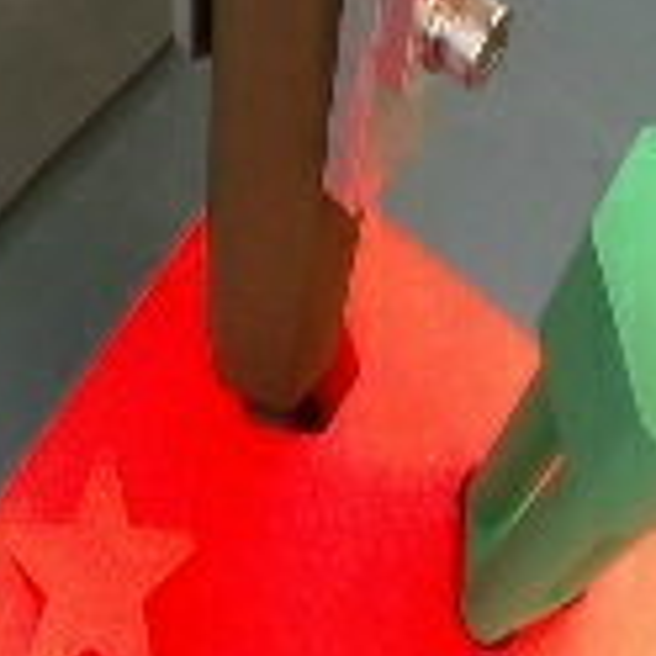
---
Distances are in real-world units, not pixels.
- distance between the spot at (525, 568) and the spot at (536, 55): 21.3 cm
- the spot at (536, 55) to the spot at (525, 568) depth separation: 17.1 cm
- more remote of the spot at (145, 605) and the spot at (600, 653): the spot at (600, 653)
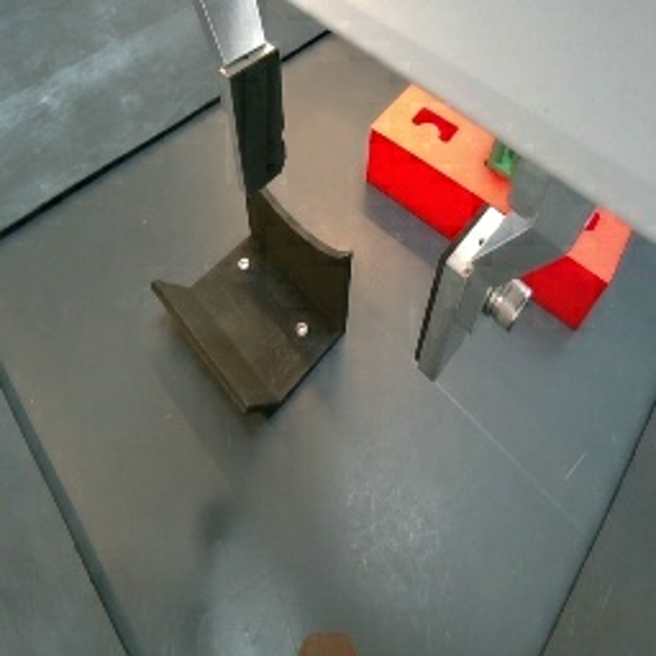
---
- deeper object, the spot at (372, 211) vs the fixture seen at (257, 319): the spot at (372, 211)
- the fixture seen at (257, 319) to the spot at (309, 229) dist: 9.8 cm
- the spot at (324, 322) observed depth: 34.1 cm
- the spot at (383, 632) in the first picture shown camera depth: 20.4 cm
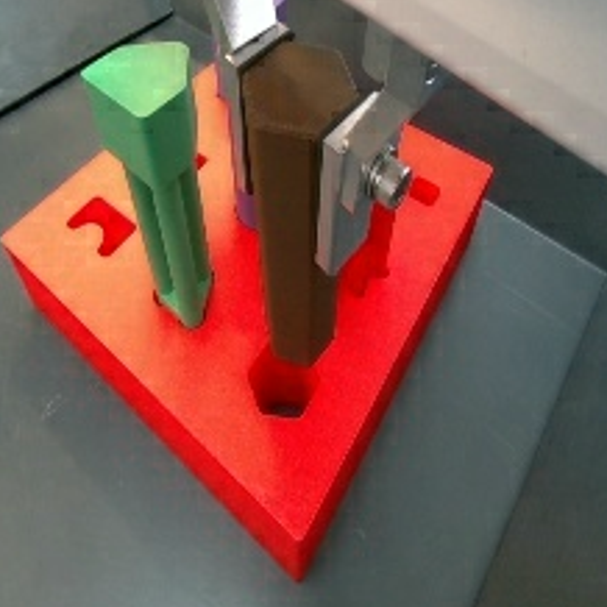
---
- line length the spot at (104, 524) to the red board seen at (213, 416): 8.3 cm
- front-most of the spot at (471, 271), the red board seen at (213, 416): the red board seen at (213, 416)
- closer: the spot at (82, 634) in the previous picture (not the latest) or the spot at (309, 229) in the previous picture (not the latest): the spot at (82, 634) in the previous picture (not the latest)
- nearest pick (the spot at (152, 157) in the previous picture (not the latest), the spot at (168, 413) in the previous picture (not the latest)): the spot at (168, 413) in the previous picture (not the latest)
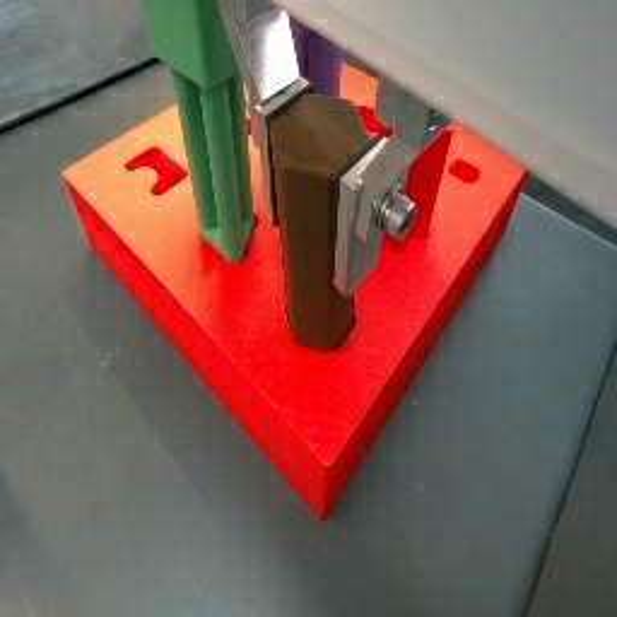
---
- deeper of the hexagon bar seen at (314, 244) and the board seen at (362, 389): the board
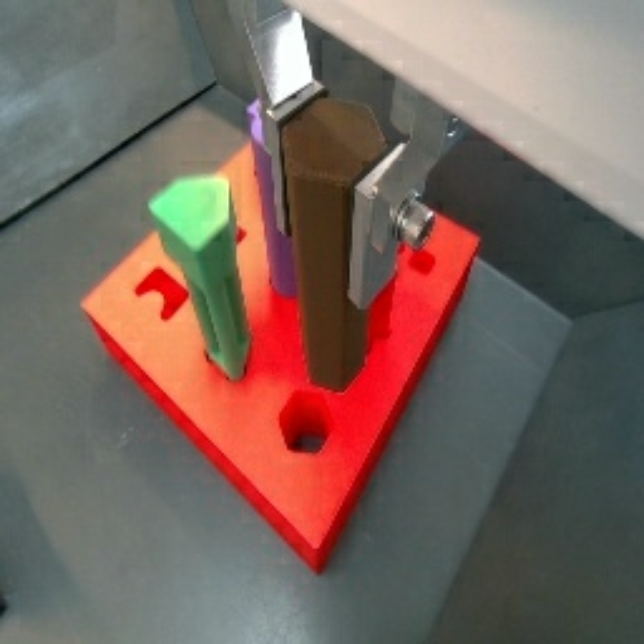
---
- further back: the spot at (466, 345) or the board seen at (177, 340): the spot at (466, 345)
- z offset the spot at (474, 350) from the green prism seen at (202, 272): 14.1 cm
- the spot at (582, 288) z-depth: 32.9 cm
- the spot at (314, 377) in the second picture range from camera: 32.6 cm
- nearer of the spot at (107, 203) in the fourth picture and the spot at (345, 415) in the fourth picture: the spot at (345, 415) in the fourth picture
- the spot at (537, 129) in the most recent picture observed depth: 6.6 cm
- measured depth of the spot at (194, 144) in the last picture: 48.2 cm
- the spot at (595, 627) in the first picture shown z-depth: 21.1 cm
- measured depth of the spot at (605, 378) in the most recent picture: 27.5 cm
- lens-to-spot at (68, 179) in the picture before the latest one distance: 24.1 cm
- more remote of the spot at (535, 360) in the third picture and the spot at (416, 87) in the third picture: the spot at (535, 360) in the third picture
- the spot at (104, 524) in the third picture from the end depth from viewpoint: 22.7 cm
